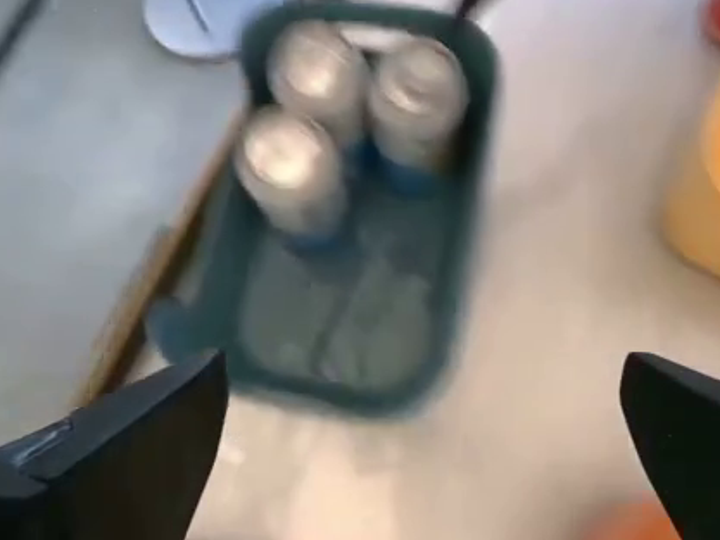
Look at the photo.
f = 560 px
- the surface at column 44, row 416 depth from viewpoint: 134.5 cm.
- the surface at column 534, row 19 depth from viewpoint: 52.4 cm.
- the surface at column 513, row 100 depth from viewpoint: 50.1 cm.
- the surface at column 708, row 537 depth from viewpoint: 8.1 cm.
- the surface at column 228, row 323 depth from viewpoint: 43.8 cm.
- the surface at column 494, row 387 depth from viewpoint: 43.1 cm.
